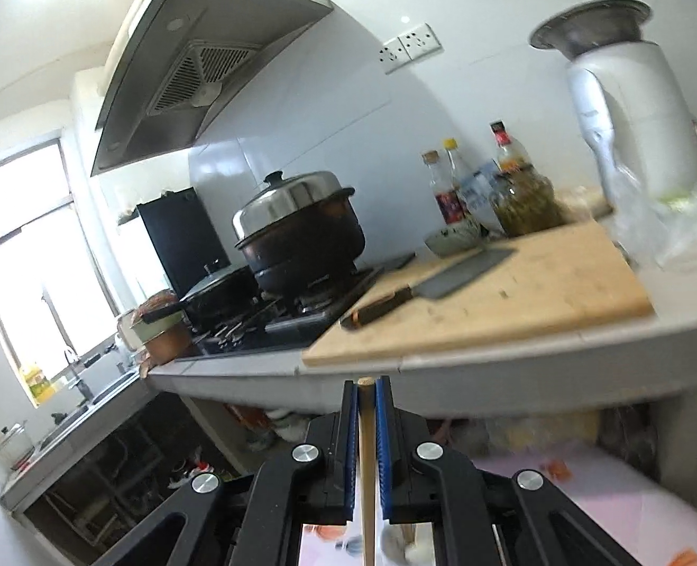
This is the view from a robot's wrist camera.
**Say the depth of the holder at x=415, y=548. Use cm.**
Roughly 23.4 cm from the viewpoint.

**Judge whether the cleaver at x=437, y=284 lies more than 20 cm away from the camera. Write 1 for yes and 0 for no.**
1

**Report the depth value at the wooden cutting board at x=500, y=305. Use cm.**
That's 33.5 cm.

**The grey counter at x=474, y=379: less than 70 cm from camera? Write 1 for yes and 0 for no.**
1

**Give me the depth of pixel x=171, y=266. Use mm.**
Pixel x=171, y=266 sits about 1192 mm away.

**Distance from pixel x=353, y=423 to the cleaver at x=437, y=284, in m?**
Approximately 0.414 m.

